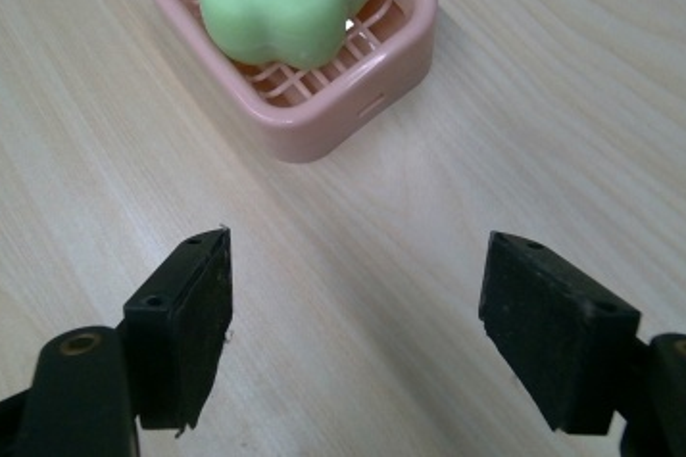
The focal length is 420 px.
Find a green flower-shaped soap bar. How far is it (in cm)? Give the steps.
Location: (264, 29)
Edge pixels: (208, 32), (344, 32)
Size in pixels = 344 - 208 = 136 px
Physical size ~ 4.8 cm
Depth = focal length * physical size / size in pixels = 420 * 4.8 / 136 = 14.8 cm
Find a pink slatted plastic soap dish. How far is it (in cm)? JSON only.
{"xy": [304, 108], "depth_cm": 14.5}
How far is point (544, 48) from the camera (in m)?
0.172
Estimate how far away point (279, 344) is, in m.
0.165
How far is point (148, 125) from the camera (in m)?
0.191
